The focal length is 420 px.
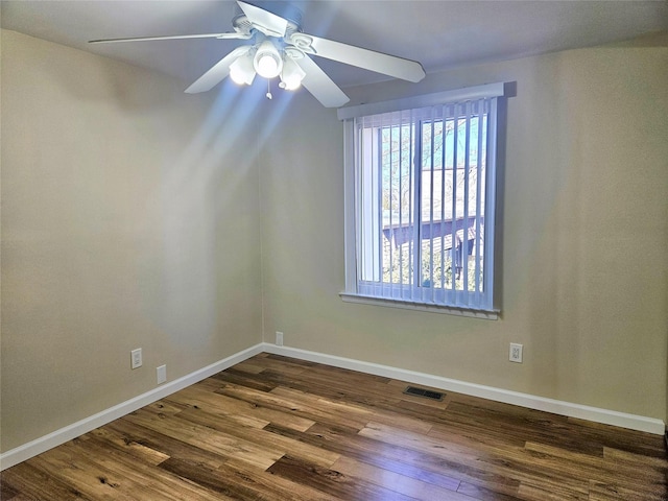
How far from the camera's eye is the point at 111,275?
2574mm

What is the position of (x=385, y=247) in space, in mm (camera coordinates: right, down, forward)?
(381, -19, 3117)

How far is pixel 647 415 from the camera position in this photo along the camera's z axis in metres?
2.41

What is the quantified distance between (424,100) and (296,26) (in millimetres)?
1309

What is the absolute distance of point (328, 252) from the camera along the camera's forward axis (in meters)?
3.42

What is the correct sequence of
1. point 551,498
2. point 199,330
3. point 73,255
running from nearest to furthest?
point 551,498
point 73,255
point 199,330

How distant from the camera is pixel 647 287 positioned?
236cm

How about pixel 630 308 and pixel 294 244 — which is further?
pixel 294 244

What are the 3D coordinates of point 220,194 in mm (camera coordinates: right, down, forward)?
(-887, -438, 3311)

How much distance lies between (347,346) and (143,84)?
93.4 inches

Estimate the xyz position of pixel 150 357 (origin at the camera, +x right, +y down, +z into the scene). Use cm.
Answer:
(-123, 72, 284)

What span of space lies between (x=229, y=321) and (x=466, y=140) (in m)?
2.26

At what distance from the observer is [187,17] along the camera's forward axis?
196 centimetres

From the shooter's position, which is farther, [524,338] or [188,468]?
[524,338]

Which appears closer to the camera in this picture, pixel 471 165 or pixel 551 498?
pixel 551 498

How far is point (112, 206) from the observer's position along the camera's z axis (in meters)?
2.56

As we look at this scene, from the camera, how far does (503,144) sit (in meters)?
2.68

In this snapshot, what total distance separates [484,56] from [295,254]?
78.8 inches

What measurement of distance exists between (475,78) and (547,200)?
906mm

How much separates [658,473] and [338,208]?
8.01 feet

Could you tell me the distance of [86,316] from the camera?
96.7 inches

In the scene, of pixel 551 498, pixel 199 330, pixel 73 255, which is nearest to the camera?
pixel 551 498

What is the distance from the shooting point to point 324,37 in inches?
87.4
